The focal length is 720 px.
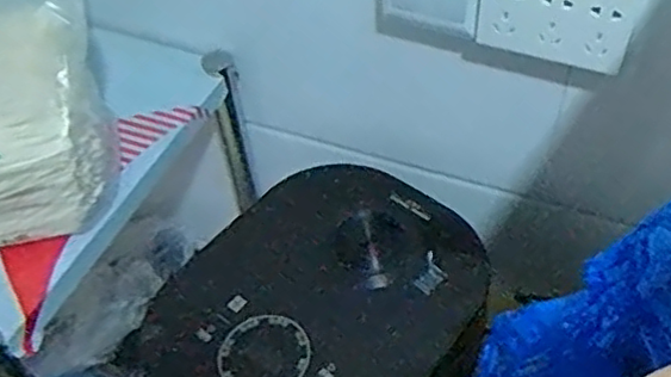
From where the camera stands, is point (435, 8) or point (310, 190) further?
point (310, 190)

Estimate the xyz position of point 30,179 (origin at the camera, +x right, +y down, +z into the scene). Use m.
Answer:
(-0.235, -0.007, 0.603)

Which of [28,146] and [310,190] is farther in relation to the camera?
[310,190]

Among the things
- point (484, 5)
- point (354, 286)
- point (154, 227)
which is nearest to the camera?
point (484, 5)

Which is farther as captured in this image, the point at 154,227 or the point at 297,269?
the point at 154,227

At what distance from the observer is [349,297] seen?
653 mm

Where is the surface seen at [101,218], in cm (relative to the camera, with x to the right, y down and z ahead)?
(-20.3, 2.7, 67.3)

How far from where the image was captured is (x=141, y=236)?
3.377ft

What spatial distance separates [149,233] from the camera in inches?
40.55

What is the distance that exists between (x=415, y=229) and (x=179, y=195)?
1.407 ft

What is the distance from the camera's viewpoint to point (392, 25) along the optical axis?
0.653 m

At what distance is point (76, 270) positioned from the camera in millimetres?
682

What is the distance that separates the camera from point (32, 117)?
622mm

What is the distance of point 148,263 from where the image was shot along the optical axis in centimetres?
104.6

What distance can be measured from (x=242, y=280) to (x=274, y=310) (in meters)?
0.043

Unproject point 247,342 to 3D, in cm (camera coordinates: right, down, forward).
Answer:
(-7.4, 13.4, 64.3)

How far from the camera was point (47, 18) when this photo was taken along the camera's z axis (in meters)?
0.648

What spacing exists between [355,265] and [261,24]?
41.4 centimetres

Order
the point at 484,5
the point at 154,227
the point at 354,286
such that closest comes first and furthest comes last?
the point at 484,5, the point at 354,286, the point at 154,227

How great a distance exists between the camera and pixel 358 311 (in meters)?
0.646

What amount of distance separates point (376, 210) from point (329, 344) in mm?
144

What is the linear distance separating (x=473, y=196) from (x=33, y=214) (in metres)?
0.446

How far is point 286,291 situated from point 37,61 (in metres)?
0.295
